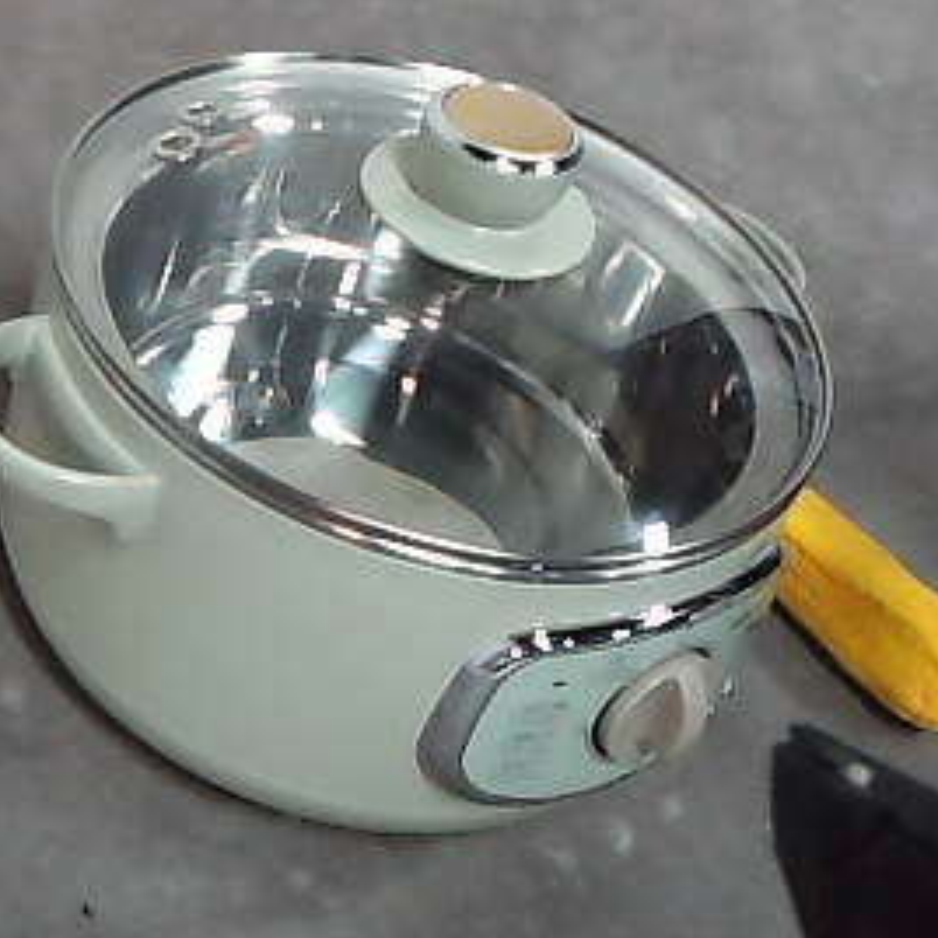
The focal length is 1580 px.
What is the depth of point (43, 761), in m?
0.493
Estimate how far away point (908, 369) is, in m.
0.743
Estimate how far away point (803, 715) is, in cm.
57.6
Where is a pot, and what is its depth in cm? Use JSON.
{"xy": [407, 446], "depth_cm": 59.5}
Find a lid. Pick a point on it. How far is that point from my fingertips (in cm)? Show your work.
Where the fingertips would meet: pixel (242, 788), depth ≈ 13.3 cm
Lid: pixel (477, 393), depth ≈ 57.9 cm
Ahead = object depth - fingertip depth = 57.9 - 13.3 = 44.6 cm
Right of the fingertips ≈ 8.6 cm
Down from the fingertips ≈ -5.4 cm
Straight-line distance = √(ahead² + right² + down²) = √(44.6² + 8.6² + (-5.4)²) = 45.7 cm
